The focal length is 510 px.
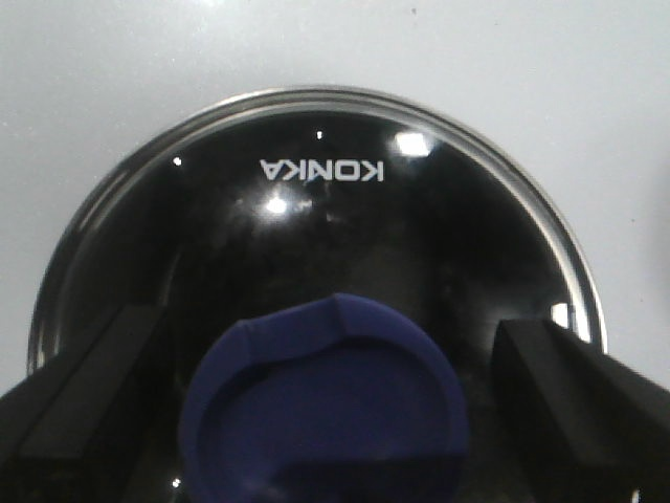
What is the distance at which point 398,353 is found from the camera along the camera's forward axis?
0.109 metres

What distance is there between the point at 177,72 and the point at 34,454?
0.671ft

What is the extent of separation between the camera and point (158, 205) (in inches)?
6.20

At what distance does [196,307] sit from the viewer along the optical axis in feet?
0.497

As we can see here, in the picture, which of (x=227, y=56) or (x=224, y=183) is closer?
(x=224, y=183)

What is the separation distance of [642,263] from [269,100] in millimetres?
198

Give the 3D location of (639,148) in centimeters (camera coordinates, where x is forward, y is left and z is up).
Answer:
(24.8, -14.5, 3.8)

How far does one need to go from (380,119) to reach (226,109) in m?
0.047

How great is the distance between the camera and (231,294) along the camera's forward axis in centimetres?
15.2

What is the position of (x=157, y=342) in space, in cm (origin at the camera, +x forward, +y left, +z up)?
(9.7, 3.4, -2.1)

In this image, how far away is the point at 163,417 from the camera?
120mm

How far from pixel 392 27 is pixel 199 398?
197mm

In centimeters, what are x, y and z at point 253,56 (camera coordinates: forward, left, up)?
(24.2, 3.9, 8.1)

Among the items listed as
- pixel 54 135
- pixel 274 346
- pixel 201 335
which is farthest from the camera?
pixel 54 135

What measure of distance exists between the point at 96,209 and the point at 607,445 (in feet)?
0.469

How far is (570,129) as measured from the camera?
9.71 inches

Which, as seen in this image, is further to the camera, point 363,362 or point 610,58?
point 610,58

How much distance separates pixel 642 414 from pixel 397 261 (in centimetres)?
8.6

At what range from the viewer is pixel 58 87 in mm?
240

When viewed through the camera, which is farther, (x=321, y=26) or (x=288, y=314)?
(x=321, y=26)

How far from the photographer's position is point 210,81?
0.795 feet

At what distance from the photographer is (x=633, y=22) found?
248 mm

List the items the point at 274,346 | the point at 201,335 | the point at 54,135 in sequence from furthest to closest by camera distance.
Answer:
the point at 54,135
the point at 201,335
the point at 274,346
